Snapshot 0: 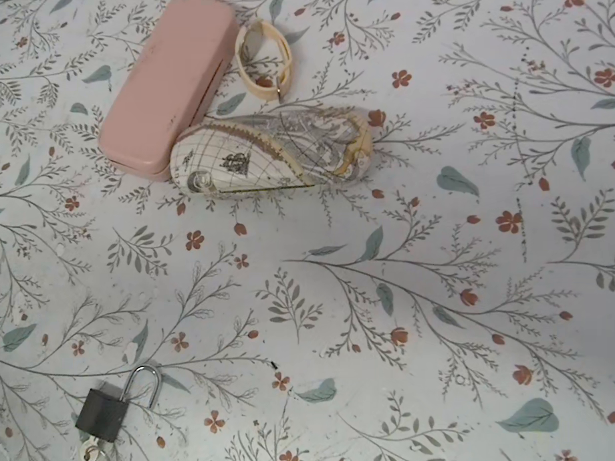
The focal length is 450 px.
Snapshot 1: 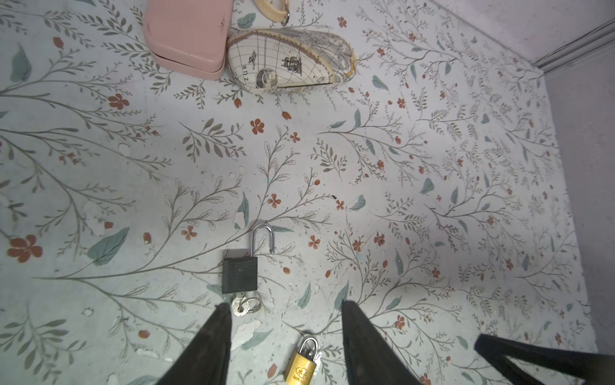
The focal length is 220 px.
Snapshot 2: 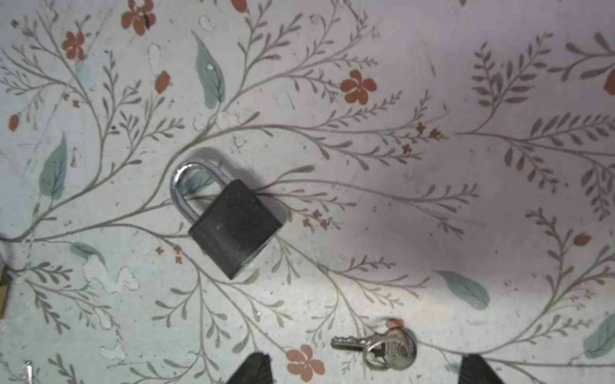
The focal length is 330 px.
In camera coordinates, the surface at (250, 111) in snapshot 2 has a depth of 6.0 inches.
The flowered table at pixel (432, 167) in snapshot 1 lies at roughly 13.1 inches from the camera.
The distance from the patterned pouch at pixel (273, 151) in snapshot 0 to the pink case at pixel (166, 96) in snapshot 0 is 4.6 inches.
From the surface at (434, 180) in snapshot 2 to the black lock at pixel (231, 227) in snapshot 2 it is 3.5 inches.
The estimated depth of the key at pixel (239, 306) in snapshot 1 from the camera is 7.8 inches.
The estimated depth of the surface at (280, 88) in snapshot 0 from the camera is 15.4 inches.
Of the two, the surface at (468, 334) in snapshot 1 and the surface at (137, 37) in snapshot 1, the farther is the surface at (468, 334) in snapshot 1.
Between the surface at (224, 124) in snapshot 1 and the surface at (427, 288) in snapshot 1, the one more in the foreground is the surface at (224, 124) in snapshot 1.
